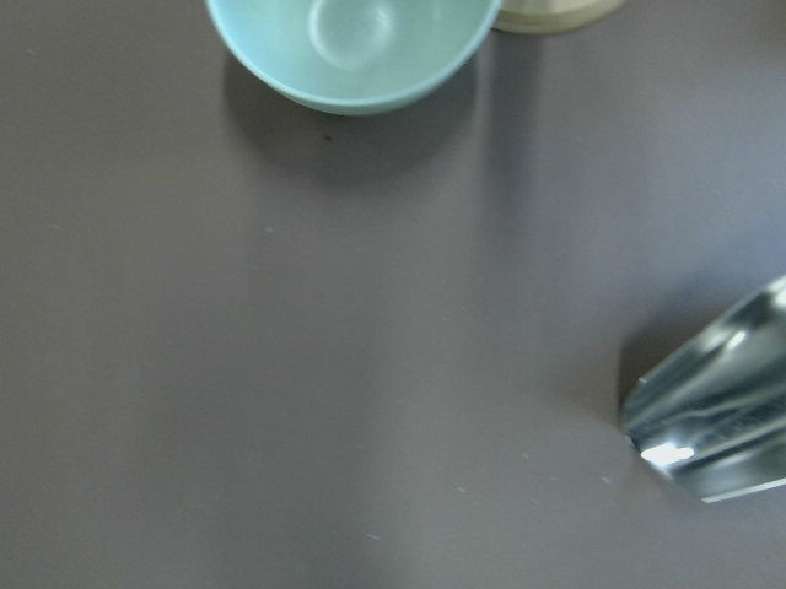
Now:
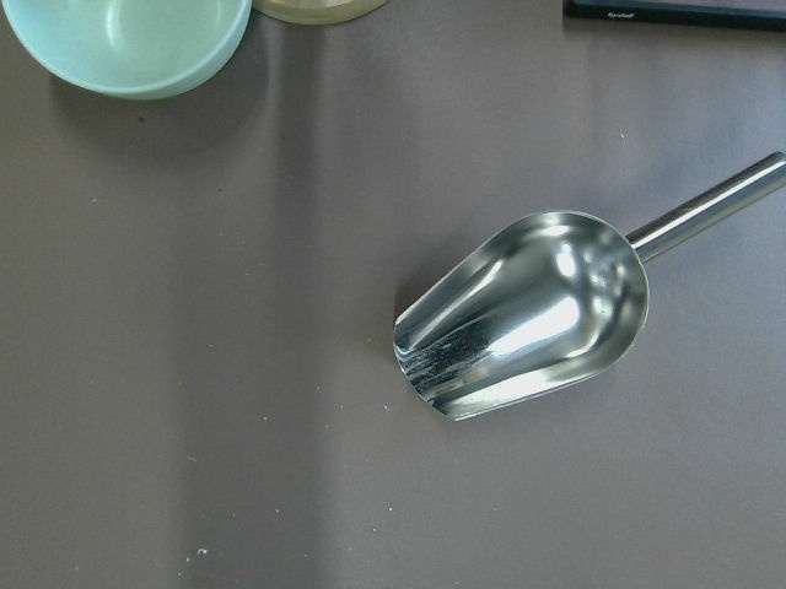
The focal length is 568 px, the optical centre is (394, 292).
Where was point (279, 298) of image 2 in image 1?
[483, 349]
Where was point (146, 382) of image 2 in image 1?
[326, 441]
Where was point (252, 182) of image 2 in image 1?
[455, 212]
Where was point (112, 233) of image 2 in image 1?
[292, 267]
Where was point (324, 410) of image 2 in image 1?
[534, 483]
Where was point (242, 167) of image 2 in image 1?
[444, 195]
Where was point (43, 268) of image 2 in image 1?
[211, 304]
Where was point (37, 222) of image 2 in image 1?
[206, 251]
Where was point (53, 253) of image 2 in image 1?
[223, 287]
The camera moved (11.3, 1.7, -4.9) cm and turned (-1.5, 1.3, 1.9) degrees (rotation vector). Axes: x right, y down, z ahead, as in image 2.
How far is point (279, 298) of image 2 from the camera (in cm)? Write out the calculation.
Match in image 1: (483, 349)
Lens distortion: small
Without the rotation = (483, 349) rotated by (1.5, -1.3, -1.9) degrees = (471, 331)
Disparity in x = 471 - 279 = 192 px
Pixels from centre = 471 - 394 = 77 px
Depth = (focal length × move right - pixels from centre × move ahead) / disparity = (568 × 11.3 - 77 × (-4.9)) / 192 = (6418.4 - (-377.3)) / 192 = 6795.7 / 192 = 35.4 cm
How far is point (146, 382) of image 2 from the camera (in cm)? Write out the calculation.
Match in image 1: (326, 441)
Lens distortion: small
Without the rotation = (326, 441) rotated by (1.5, -1.3, -1.9) degrees = (318, 428)
Disparity in x = 318 - 146 = 172 px
Pixels from centre = 318 - 394 = -76 px
Depth = (focal length × move right - pixels from centre × move ahead) / disparity = (568 × 11.3 - (-76) × (-4.9)) / 172 = (6418.4 - 372.4) / 172 = 6046 / 172 = 35.2 cm
